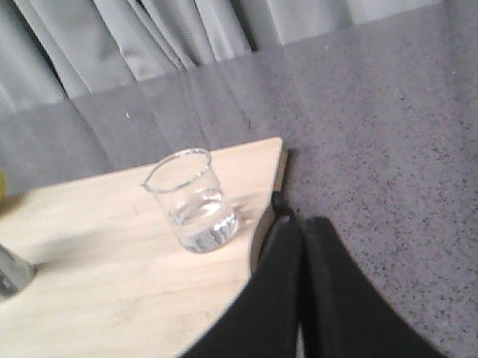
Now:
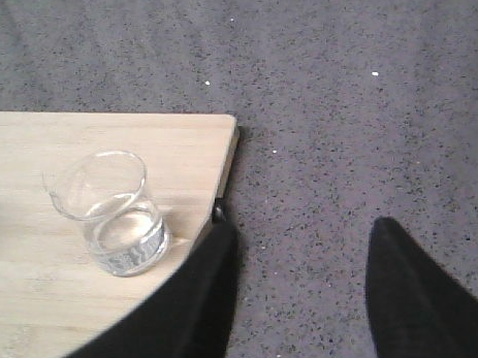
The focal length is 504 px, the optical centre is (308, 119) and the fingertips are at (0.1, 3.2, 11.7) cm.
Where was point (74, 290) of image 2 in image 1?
[168, 268]
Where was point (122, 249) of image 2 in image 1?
[205, 228]
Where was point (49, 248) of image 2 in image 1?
[143, 248]
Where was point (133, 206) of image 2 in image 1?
[209, 198]
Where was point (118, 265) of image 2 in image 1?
[202, 245]
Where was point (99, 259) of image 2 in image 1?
[187, 242]
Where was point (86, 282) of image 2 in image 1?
[176, 262]
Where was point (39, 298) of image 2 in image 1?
[140, 279]
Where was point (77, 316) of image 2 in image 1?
[172, 284]
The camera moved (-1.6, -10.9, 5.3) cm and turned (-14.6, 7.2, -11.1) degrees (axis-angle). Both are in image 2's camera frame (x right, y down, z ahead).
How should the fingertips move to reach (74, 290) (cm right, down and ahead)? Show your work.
Match in image 1: (168, 268)
Lens distortion: small
Without the rotation = (168, 268) rotated by (14.6, -7.2, 11.1) degrees = (89, 104)
Shift in y = 104 - 290 = -186 px
Pixels from centre = 104 - 119 = -15 px
Depth = (focal length × move down - pixels from centre × move ahead) / shift = (504 × (-10.9) - (-15) × 5.3) / (-186) = (-5493.6 - (-79.5)) / (-186) = -5414.1 / (-186) = 29.1 cm
Right of the camera ≈ -13.3 cm
Down from the camera ≈ 9.8 cm
From the fingertips = (right, down, depth) - fingertips = (-13.3, 9.8, 29.1) - (0.1, 3.2, 11.7) = (-13.4, 6.6, 17.4) cm
Is that point where the fingertips would close? no
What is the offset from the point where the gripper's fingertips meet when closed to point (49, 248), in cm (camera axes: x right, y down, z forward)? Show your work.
Match in image 1: (143, 248)
Lens distortion: small
Without the rotation = (143, 248) rotated by (14.6, -7.2, 11.1) degrees = (64, 80)
Shift in y = 80 - 248 = -168 px
Pixels from centre = 80 - 119 = -39 px
Depth = (focal length × move down - pixels from centre × move ahead) / shift = (504 × (-10.9) - (-39) × 5.3) / (-168) = (-5493.6 - (-206.7)) / (-168) = -5286.9 / (-168) = 31.5 cm
Right of the camera ≈ -16.1 cm
Down from the camera ≈ 7.9 cm
From the fingertips = (right, down, depth) - fingertips = (-16.1, 7.9, 31.5) - (0.1, 3.2, 11.7) = (-16.2, 4.7, 19.8) cm
Is that point where the fingertips would close? no
